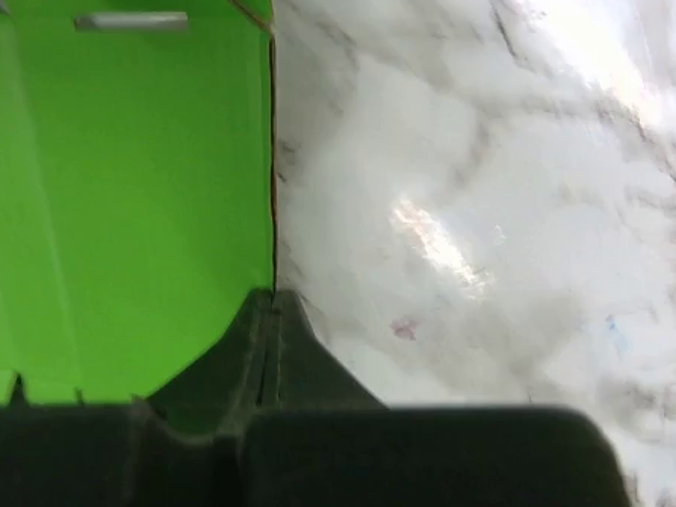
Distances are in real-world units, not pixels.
The distance separating the spot at (651, 53) and the spot at (596, 365) is roughly 10.0 cm.
Of the pair the spot at (596, 365) and the spot at (31, 55), the one farther out is the spot at (596, 365).
The picture puts the spot at (651, 53) at a depth of 15.5 cm.
Of the spot at (250, 52) and the spot at (164, 323), the camera is farther from the spot at (164, 323).
Measured from the camera, the spot at (86, 53) is 15.2 cm away.
The range from the camera to the spot at (65, 153) is 16.4 cm.
